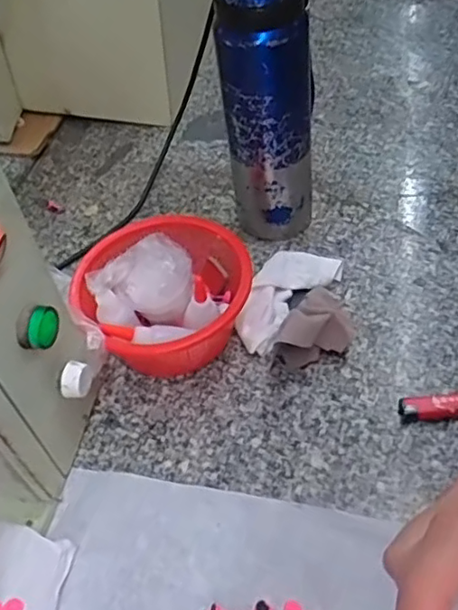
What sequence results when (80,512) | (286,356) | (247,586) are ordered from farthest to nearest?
(286,356), (80,512), (247,586)

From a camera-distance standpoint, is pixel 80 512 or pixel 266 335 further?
pixel 266 335

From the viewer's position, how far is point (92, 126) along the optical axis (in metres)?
0.81

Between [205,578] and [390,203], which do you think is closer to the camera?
[205,578]

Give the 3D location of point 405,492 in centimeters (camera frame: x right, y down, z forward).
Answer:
(12.8, 13.6, 45.6)

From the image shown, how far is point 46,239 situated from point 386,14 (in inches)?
24.64

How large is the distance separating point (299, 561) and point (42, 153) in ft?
1.88

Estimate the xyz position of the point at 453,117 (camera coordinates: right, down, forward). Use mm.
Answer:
(275, -228, 724)

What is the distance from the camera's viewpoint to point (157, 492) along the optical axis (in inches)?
18.68

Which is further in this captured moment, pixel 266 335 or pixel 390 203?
pixel 390 203

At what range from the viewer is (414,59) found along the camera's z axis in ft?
2.69

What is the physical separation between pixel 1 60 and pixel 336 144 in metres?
0.43

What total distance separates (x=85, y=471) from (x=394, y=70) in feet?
2.11

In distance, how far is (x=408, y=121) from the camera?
0.73 m

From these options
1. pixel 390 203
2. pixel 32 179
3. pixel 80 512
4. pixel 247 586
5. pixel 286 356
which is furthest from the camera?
pixel 32 179

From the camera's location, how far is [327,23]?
2.969ft

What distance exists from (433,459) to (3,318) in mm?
321

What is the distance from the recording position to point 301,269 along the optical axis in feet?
1.92

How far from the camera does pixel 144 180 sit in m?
0.72

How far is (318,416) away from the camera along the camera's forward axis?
0.50 meters

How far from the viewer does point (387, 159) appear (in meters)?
0.69

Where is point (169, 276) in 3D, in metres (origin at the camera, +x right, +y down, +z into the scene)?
(-0.045, -0.022, 0.471)
